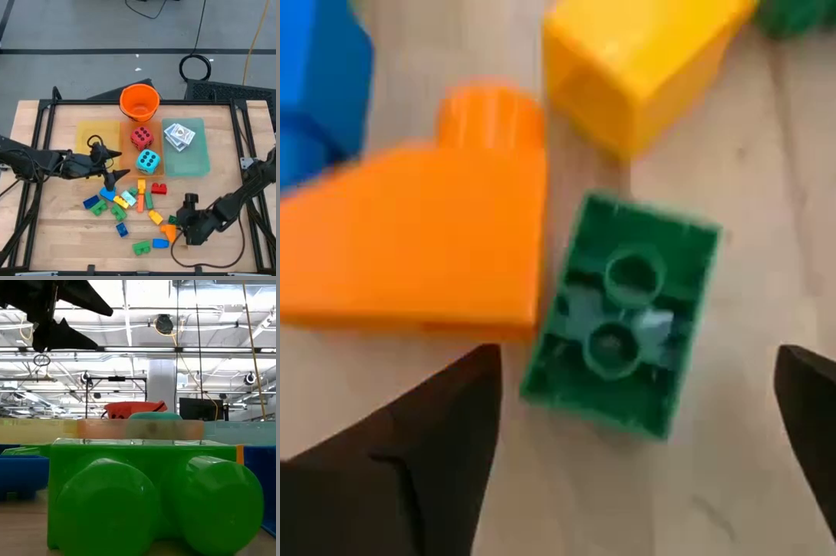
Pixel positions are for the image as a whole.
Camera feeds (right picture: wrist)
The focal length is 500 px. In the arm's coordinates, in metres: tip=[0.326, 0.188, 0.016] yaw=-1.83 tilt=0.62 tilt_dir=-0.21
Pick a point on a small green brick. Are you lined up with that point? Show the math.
Small green brick: at (624, 314)
Where the gripper would land if lowered straight down: (644, 365)
Gap right in the picture ≈ -0.005 m
Gap up in the picture ≈ 0.010 m
Picture right, in the arm's axes = (cos(yaw), sin(yaw)) = (cos(-1.83), sin(-1.83)) = (-0.256, -0.967)
Picture up, in the arm's axes = (-sin(yaw), cos(yaw)) = (0.967, -0.256)
Move = gap right × picture right + gap up × picture up = -0.005 × (-0.256, -0.967) + 0.010 × (0.967, -0.256) = (0.011, 0.002) m
Goal = tip + move = (0.326, 0.188) + (0.011, 0.002) = (0.337, 0.190) m
Distance to move = √(0.011² + 0.002²) = 0.011 m
Lined up (within 0.02 m)? 0.011 < 0.02, so yes
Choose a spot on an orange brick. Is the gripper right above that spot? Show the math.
Orange brick: at (400, 238)
Where the gripper would land if lowered straight down: (644, 365)
Gap right in the picture ≈ -0.046 m
Gap up in the picture ≈ 0.022 m
Picture right, in the arm's axes = (cos(yaw), sin(yaw)) = (cos(-1.83), sin(-1.83)) = (-0.256, -0.967)
Picture up, in the arm's axes = (-sin(yaw), cos(yaw)) = (0.967, -0.256)
Move = gap right × picture right + gap up × picture up = -0.046 × (-0.256, -0.967) + 0.022 × (0.967, -0.256) = (0.033, 0.039) m
Goal = tip + move = (0.326, 0.188) + (0.033, 0.039) = (0.359, 0.227) m
Distance to move = √(0.033² + 0.039²) = 0.051 m
Lined up (within 0.02 m)? 0.051 ≥ 0.02, so no
